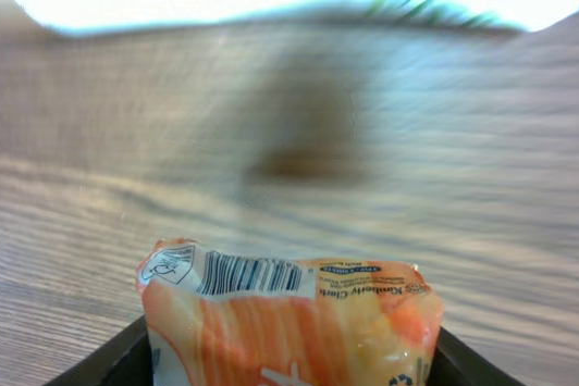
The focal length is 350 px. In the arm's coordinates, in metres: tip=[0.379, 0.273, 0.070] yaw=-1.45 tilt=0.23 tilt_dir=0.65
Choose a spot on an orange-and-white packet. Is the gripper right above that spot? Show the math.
Orange-and-white packet: pixel (299, 325)
Where the gripper would land: (304, 231)
Error right in the picture ≈ 0.006 m
Error up in the picture ≈ 0.018 m (as if seen from straight overhead; perspective puts the point's pixel below the landing spot)
Picture right, in the arm's axes = (cos(yaw), sin(yaw)) = (cos(-1.45), sin(-1.45)) = (0.121, -0.993)
Picture up, in the arm's axes = (-sin(yaw), cos(yaw)) = (0.993, 0.121)
Move = error right × picture right + error up × picture up = 0.006 × (0.121, -0.993) + 0.018 × (0.993, 0.121) = (0.019, -0.004) m
Goal = tip + move = (0.379, 0.273) + (0.019, -0.004) = (0.398, 0.269) m
Length of the move = √(0.019² + (-0.004)²) = 0.019 m
Lined up (within 0.02 m)? 0.019 < 0.02, so yes
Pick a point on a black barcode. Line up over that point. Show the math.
Black barcode: pixel (253, 275)
Where the gripper would land: (304, 231)
Error right in the picture ≈ -0.003 m
Error up in the picture ≈ 0.024 m (as if seen from straight overhead; perspective puts the point's pixel below the landing spot)
Picture right, in the arm's axes = (cos(yaw), sin(yaw)) = (cos(-1.45), sin(-1.45)) = (0.121, -0.993)
Picture up, in the arm's axes = (-sin(yaw), cos(yaw)) = (0.993, 0.121)
Move = error right × picture right + error up × picture up = -0.003 × (0.121, -0.993) + 0.024 × (0.993, 0.121) = (0.023, 0.006) m
Goal = tip + move = (0.379, 0.273) + (0.023, 0.006) = (0.402, 0.279) m
Length of the move = √(0.023² + 0.006²) = 0.024 m
Lined up before the move (within 0.02 m)? 0.024 ≥ 0.02, so no
